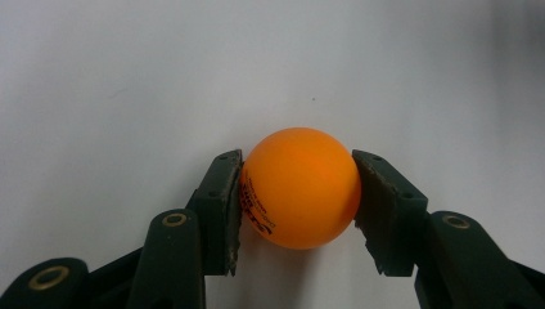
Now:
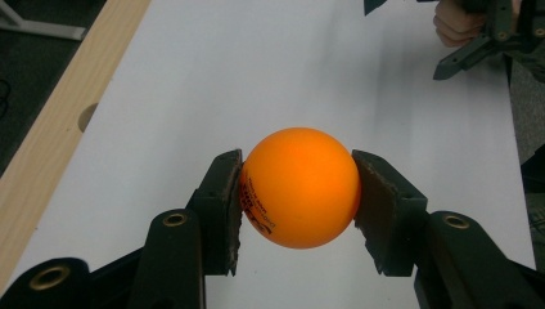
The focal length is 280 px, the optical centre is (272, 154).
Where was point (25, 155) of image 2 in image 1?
out of view
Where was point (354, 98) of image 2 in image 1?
[449, 96]
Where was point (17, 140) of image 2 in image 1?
out of view
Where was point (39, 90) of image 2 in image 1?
out of view
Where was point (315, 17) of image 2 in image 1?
out of view
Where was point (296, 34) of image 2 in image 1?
out of view
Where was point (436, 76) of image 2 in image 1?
moved
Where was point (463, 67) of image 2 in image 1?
moved
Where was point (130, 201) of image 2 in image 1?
out of view
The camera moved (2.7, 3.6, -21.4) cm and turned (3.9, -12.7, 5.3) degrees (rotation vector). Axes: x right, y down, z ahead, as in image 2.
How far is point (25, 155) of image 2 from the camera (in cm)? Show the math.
In image 1: out of view, so can't triangulate
Depth by eye ≈ 37.2 cm
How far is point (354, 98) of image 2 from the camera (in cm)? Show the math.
In image 1: (449, 96)
Lens distortion: small
Corrected for the turn = (449, 96) rotated by (-3.9, 12.7, -5.3) degrees = (541, 85)
Disparity in x = 541 - 354 = 187 px
Pixels from centre = 541 - 272 = 269 px
Depth = (focal length * move right - pixels from centre * move ahead) / disparity = (280 * 2.7 - 269 * (-21.4)) / 187 = (756 - (-5756.6)) / 187 = 6512.6 / 187 = 34.8 cm
